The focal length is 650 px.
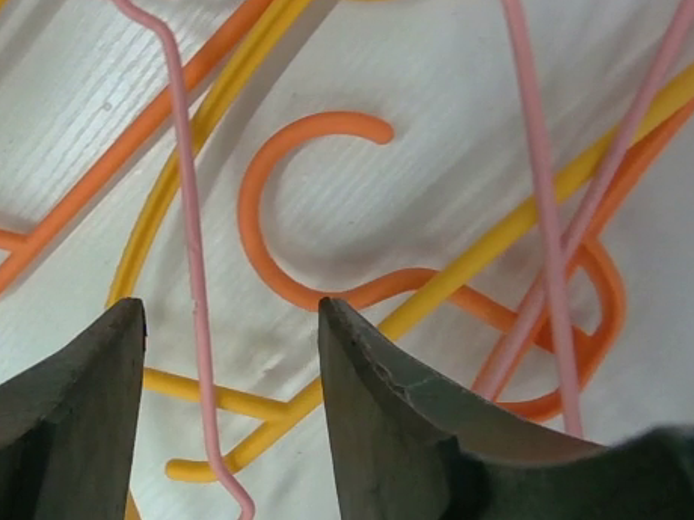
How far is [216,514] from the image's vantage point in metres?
0.236

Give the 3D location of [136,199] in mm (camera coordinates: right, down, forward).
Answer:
(-69, -20, 204)

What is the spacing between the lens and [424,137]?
0.195 m

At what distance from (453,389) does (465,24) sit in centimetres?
12.3

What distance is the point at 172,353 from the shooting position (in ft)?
0.718

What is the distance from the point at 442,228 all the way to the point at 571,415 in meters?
0.065

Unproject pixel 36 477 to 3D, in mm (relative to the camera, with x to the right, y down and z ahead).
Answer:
(-33, 23, 66)

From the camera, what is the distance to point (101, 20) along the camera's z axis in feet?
0.620

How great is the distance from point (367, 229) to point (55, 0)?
12.0 centimetres

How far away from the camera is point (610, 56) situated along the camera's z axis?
0.187 metres

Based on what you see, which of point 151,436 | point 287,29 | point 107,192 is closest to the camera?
point 287,29

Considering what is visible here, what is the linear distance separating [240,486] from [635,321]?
0.136 metres

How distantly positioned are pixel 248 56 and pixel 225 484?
0.141 metres

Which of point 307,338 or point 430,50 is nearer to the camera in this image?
point 430,50

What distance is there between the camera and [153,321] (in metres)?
0.216

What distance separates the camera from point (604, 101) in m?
0.191

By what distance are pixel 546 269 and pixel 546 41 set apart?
6.3 cm

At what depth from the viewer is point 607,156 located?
17.7 cm

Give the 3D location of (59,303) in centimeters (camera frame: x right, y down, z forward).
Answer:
(-10.0, 1.6, 21.6)

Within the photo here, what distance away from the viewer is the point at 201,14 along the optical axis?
0.615ft

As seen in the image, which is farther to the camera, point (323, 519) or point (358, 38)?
point (323, 519)

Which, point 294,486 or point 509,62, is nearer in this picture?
point 509,62

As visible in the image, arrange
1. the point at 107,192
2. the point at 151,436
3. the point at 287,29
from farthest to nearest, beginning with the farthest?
the point at 151,436, the point at 107,192, the point at 287,29
